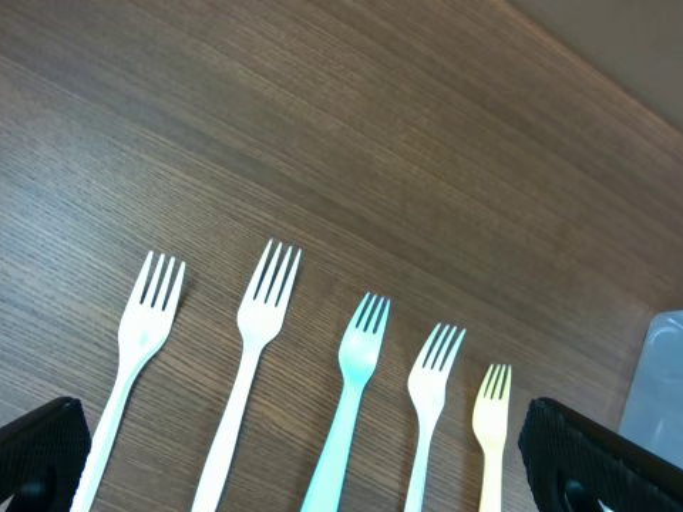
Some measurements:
[INFO] far object the point at (443, 307) vs the point at (94, 323): the point at (443, 307)
[INFO] distance from the point at (443, 307) to the point at (228, 300): 14.5 centimetres
[INFO] distant one of the point at (638, 295), the point at (457, 478): the point at (638, 295)
[INFO] further back: the point at (228, 300) or the point at (460, 364): the point at (460, 364)
[INFO] sensor-to-point at (554, 324) distance: 34.7 centimetres
